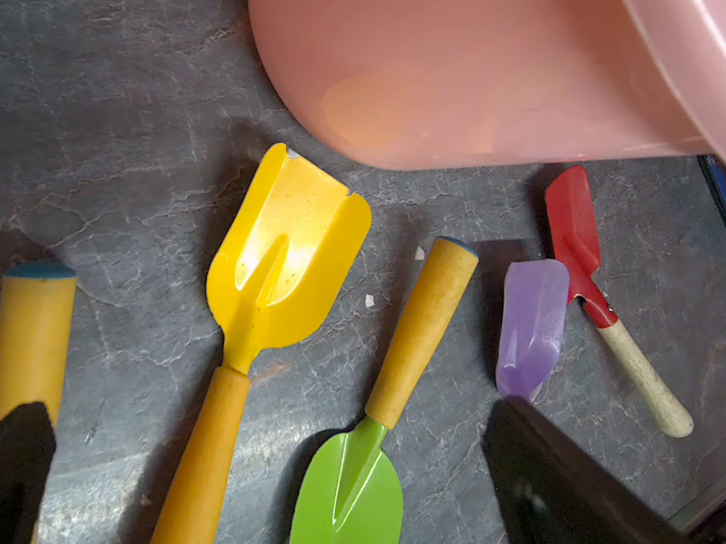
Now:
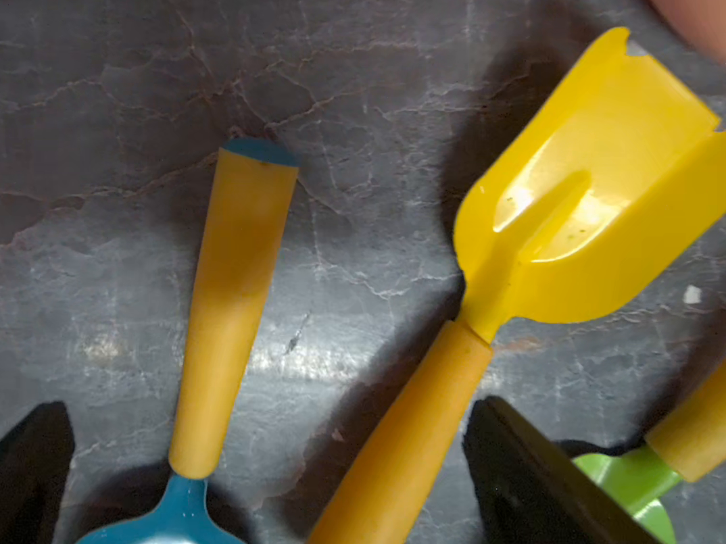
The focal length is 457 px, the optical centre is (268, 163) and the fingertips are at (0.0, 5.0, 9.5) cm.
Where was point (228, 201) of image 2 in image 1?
[15, 321]
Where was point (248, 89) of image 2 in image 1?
[24, 221]
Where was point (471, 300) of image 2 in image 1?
[229, 346]
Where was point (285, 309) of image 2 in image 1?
[82, 401]
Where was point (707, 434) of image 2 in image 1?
[392, 391]
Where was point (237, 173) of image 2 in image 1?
[21, 294]
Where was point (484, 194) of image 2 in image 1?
[224, 266]
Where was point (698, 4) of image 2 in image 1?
[321, 124]
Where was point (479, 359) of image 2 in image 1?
[240, 389]
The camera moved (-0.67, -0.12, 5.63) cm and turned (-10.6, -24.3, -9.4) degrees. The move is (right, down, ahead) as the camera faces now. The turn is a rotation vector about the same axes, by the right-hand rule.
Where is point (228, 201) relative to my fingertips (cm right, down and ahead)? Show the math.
In image 1: (15, 321)
Lens distortion: small
With the camera's turn undone = (15, 321) rotated by (10.6, 24.3, 9.4) degrees = (223, 195)
Parallax in y = 195 - 201 = -6 px, too small to triangulate
Depth ~ 13.6 cm
Right of the camera = (x - centre x) * depth / focal length = (228 - 268) * 13.6 / 457 = -1.2 cm
Down from the camera = (y - centre y) * depth / focal length = (201 - 163) * 13.6 / 457 = 1.1 cm
Offset = (right, down, depth) - fingertips = (-1.2, 1.1, 13.6) - (0.0, 5.0, 9.5) = (-1.2, -3.9, 4.1) cm
Between the fingers? no
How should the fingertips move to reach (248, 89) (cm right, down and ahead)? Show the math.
In image 1: (24, 221)
Lens distortion: small, but non-square pixels can throw off triangulation
Depth ~ 15.3 cm
Right of the camera ~ -0.7 cm
Down from the camera ~ -2.3 cm
Offset = (right, down, depth) - fingertips = (-0.7, -2.3, 15.3) - (0.0, 5.0, 9.5) = (-0.7, -7.3, 5.8) cm
Between the fingers? no
